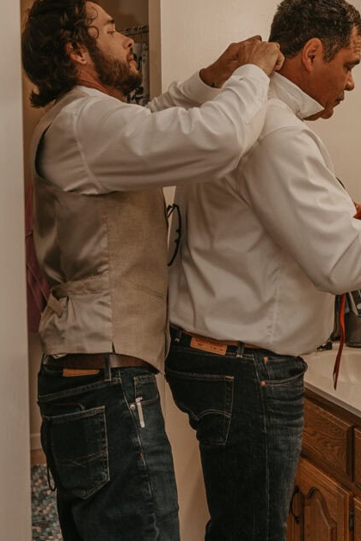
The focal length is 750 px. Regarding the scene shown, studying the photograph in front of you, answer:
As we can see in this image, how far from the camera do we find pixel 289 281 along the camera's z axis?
1.58 m

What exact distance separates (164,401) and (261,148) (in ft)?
4.70

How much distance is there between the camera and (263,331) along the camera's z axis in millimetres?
1565

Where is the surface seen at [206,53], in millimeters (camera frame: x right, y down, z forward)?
(92, -767, 2607)

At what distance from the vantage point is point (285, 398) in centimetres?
159

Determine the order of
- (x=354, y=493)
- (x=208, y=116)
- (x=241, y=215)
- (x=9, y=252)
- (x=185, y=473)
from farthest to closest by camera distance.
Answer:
(x=185, y=473) > (x=354, y=493) > (x=241, y=215) > (x=208, y=116) > (x=9, y=252)

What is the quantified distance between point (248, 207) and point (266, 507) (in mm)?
625

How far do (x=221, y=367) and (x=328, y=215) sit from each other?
389mm

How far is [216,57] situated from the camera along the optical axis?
261 cm

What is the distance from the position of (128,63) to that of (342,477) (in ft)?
4.27

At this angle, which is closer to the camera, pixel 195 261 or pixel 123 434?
pixel 123 434

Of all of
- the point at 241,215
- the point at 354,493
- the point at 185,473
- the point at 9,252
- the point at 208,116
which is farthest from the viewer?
the point at 185,473

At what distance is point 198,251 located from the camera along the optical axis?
1.63 metres

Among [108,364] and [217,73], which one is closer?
[108,364]

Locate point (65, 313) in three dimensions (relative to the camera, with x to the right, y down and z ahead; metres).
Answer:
(-0.21, 0.08, 1.40)

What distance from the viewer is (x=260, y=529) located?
5.27 feet

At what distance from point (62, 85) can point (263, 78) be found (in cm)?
40

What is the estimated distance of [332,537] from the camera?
7.18ft

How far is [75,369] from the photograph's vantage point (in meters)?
1.39

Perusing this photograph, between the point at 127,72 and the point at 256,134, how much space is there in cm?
38

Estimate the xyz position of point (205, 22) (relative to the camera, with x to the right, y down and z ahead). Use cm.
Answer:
(9, -87, 260)

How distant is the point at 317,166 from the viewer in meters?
1.50

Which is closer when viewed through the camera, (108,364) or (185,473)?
(108,364)
